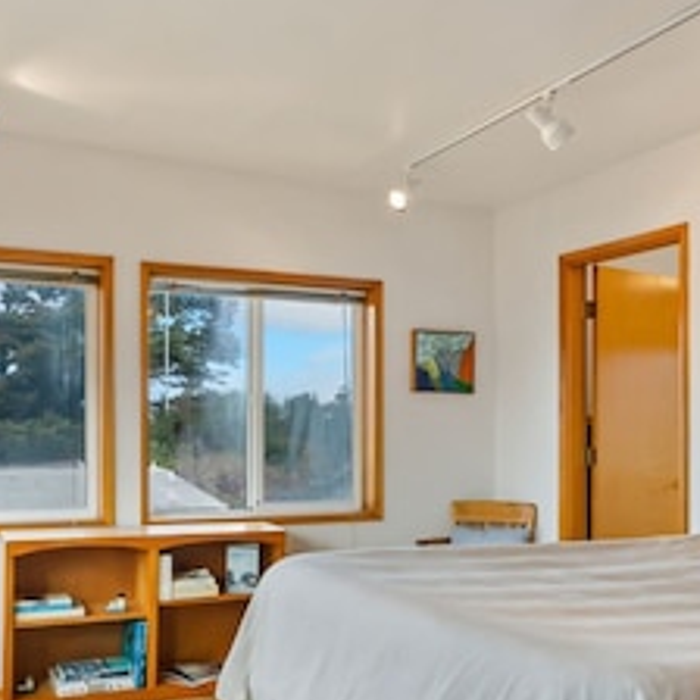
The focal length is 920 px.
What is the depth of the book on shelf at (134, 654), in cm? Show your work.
Opposite edges: (138, 619), (138, 689)
Physical size ≈ 31.9 cm
Size in pixels = 689 - 619 = 70 px
Distance from the camera = focal length × physical size / size in pixels = 920 × 31.9 / 70 = 419.3 cm
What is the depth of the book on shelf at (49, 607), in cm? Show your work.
Opposite edges: (13, 609), (84, 605)
Physical size ≈ 31.0 cm
Size in pixels = √((84 - 13)² + (609 - 605)²) = 71 px
Distance from the camera = focal length × physical size / size in pixels = 920 × 31.0 / 71 = 401.7 cm
